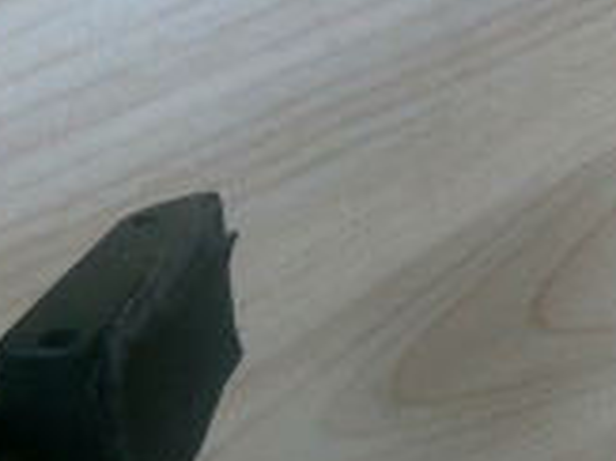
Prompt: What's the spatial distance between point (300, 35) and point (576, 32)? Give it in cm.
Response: 5.3 cm.

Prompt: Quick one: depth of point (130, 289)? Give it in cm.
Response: 8.8 cm.

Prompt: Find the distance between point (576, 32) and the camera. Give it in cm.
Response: 15.1 cm.

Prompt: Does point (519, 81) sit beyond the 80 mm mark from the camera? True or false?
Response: True.

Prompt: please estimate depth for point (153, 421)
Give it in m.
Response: 0.086 m.

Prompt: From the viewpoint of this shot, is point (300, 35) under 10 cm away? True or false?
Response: False.

